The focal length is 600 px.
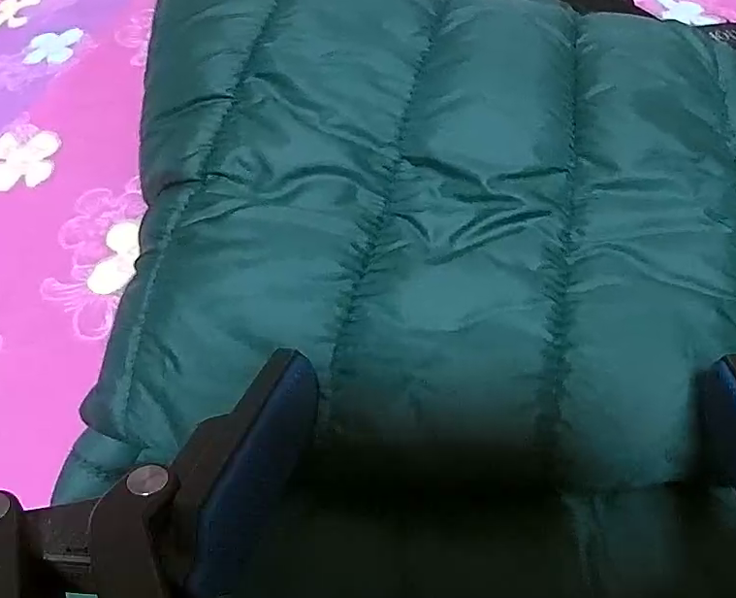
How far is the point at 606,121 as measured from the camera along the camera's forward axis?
15.0cm

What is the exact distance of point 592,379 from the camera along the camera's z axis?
120mm

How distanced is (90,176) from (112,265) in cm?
4.8

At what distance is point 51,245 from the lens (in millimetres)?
200

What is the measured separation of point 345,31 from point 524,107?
59 millimetres

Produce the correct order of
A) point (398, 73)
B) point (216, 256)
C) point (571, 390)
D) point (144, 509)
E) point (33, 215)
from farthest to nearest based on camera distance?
point (33, 215), point (398, 73), point (216, 256), point (571, 390), point (144, 509)

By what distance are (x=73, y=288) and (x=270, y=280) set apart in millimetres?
96

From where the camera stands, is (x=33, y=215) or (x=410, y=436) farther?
(x=33, y=215)

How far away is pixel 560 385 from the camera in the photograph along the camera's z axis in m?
0.12

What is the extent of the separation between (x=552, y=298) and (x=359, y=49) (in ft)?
0.30

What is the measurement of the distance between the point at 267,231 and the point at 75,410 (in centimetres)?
8.7

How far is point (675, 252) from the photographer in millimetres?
131

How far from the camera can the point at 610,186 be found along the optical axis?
14.2 centimetres

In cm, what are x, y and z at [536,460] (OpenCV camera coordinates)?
(3.3, 3.4, 11.8)

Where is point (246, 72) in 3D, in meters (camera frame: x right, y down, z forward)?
(-0.037, -0.063, 0.162)

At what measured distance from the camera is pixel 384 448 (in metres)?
0.12

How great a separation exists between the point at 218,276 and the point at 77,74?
190 millimetres

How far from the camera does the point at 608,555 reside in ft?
0.36

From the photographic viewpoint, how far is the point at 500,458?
11.8 centimetres

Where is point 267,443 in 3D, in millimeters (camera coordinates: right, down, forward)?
(-18, 25, 101)

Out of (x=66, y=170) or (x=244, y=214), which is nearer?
(x=244, y=214)

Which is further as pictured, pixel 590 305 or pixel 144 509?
pixel 590 305

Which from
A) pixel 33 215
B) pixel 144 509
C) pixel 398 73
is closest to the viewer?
pixel 144 509
